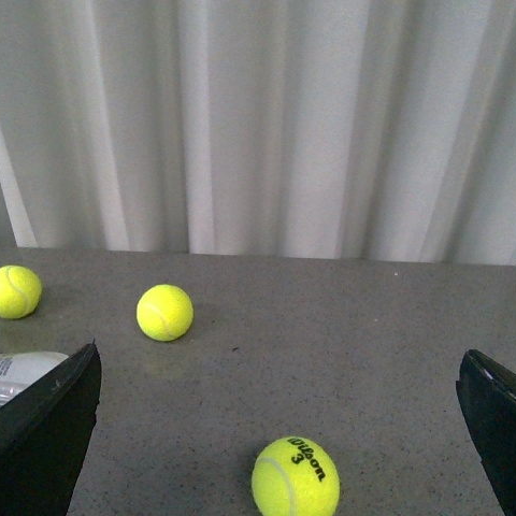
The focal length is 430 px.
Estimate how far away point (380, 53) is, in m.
0.57
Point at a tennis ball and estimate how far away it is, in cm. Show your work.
Location: (296, 483)
Edges: (253, 476), (338, 476)
Size in pixels = 338 - 253 = 85 px
Actual size ≈ 6.5 cm
Distance from the camera = focal length · actual size / size in pixels = 430 · 6.5 / 85 = 32.9 cm
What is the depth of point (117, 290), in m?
0.61
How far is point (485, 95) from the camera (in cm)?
58.9
